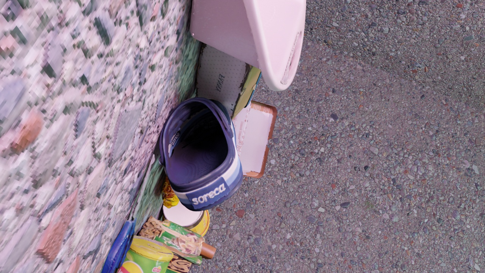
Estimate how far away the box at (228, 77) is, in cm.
54.3
